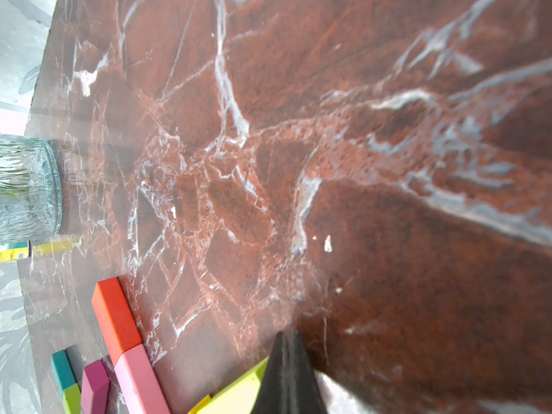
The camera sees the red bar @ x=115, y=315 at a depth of 19.2cm.
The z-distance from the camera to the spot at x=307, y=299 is 9.2cm.
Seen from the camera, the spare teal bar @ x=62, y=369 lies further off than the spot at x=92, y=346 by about 7.0cm.
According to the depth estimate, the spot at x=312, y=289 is 9.1cm from the camera.
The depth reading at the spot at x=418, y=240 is 6.7cm.
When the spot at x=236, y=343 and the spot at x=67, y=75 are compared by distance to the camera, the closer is the spot at x=236, y=343.
